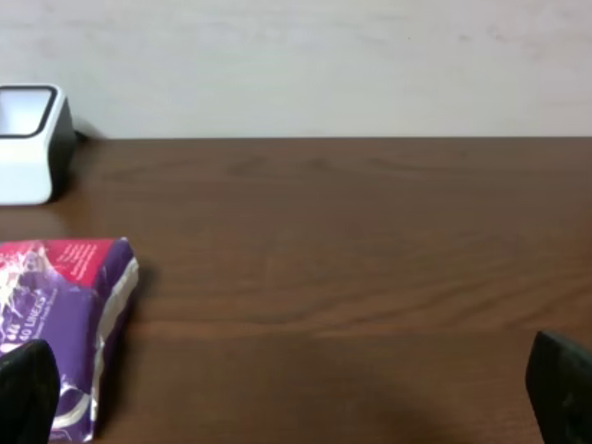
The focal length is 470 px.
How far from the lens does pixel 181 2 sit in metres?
0.502

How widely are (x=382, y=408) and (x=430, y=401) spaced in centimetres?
3.0

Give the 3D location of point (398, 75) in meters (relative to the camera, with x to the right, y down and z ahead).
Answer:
(0.125, -0.179, 0.567)

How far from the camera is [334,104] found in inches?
22.84

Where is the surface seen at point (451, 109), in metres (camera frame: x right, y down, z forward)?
(0.200, -0.144, 0.598)

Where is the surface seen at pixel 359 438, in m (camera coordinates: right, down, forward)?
(0.035, 0.120, 0.261)

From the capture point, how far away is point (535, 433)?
0.268 metres

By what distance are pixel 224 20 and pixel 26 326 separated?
0.398 meters

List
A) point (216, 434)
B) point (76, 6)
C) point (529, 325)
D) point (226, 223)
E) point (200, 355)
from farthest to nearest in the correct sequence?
point (76, 6) > point (226, 223) > point (529, 325) > point (200, 355) > point (216, 434)

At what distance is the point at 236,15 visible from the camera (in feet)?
1.686

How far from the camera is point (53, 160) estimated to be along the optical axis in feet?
1.461

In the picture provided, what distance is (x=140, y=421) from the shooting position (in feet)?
0.863

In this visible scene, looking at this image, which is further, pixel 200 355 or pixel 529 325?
pixel 529 325

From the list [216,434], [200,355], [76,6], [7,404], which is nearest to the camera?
[7,404]

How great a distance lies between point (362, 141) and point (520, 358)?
354 millimetres

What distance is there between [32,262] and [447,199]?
1.261 feet

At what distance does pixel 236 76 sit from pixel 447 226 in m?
0.298

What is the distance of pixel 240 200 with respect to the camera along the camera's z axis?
471 mm

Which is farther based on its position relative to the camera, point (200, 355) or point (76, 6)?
point (76, 6)

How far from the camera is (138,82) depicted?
1.788 ft

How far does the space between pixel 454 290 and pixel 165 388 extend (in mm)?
225

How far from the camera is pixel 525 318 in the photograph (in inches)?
13.63

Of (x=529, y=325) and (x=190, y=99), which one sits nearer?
(x=529, y=325)
